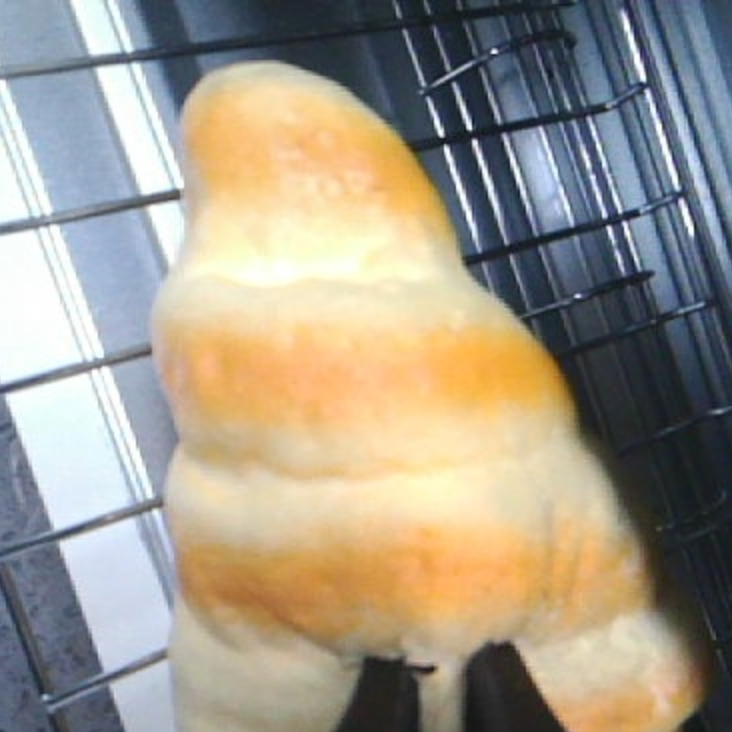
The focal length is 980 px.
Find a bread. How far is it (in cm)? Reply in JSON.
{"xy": [389, 489], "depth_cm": 11.0}
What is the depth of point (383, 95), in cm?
24.6
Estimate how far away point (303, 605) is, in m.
0.111
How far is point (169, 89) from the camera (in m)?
0.200
